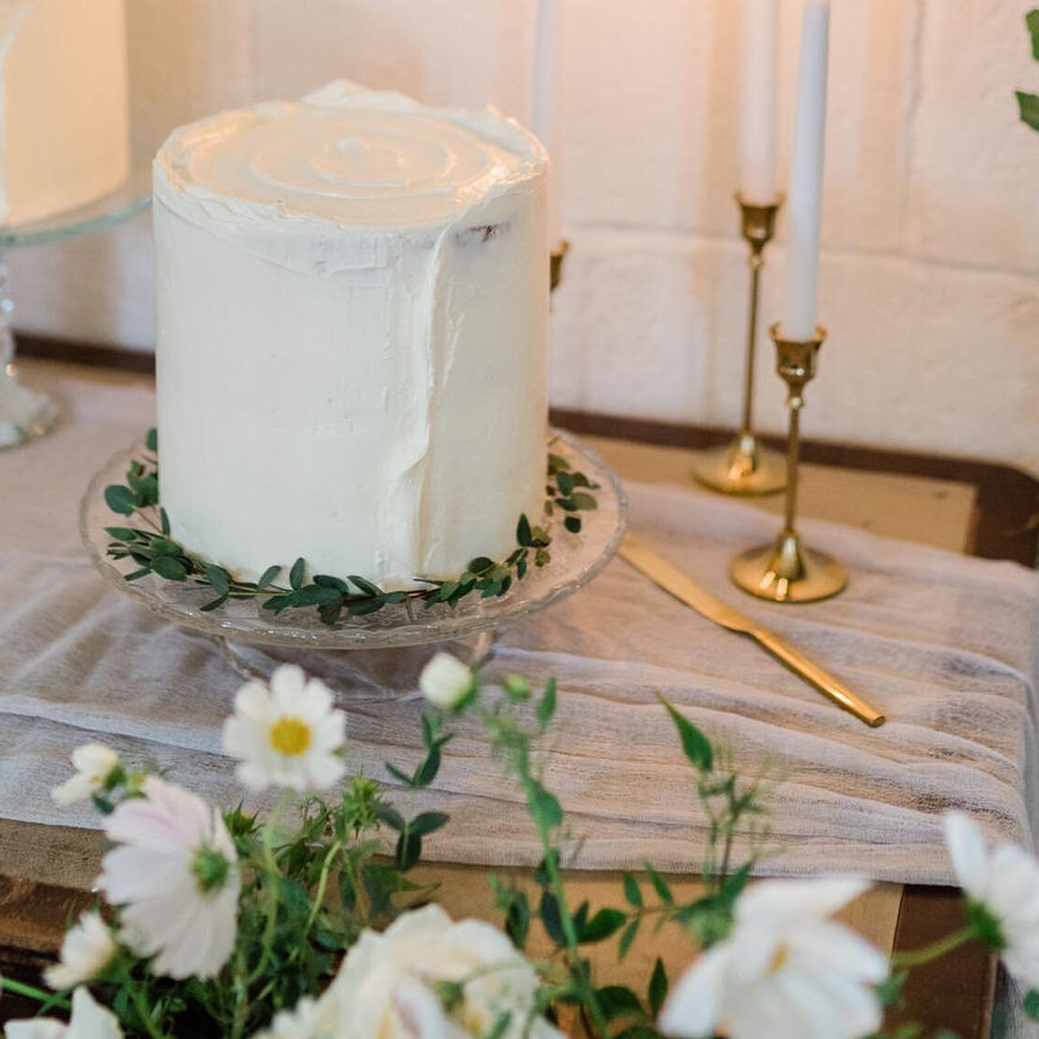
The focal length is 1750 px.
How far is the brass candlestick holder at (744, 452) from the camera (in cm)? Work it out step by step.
Opposite edges: (740, 200), (740, 497)
True span across the view ≈ 17.8 cm
Span in the image = 497 - 200 = 297 px
Depth = focal length · true span / span in the image = 1750 · 17.8 / 297 = 104.9 cm
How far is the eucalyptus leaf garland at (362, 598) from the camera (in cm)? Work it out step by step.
Opposite edges: (104, 499), (599, 509)
True span across the view ≈ 22.0 cm
Span in the image = √((599 - 104)² + (509 - 499)²) = 495 px
Depth = focal length · true span / span in the image = 1750 · 22.0 / 495 = 77.8 cm
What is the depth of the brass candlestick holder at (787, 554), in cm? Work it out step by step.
Opposite edges: (775, 328), (775, 604)
True span across the view ≈ 14.5 cm
Span in the image = 604 - 328 = 276 px
Depth = focal length · true span / span in the image = 1750 · 14.5 / 276 = 91.9 cm
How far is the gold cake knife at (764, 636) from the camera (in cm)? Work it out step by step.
Opposite edges: (619, 544), (881, 725)
True span across the view ≈ 16.1 cm
Span in the image = √((881 - 619)² + (725 - 544)²) = 318 px
Depth = focal length · true span / span in the image = 1750 · 16.1 / 318 = 88.6 cm
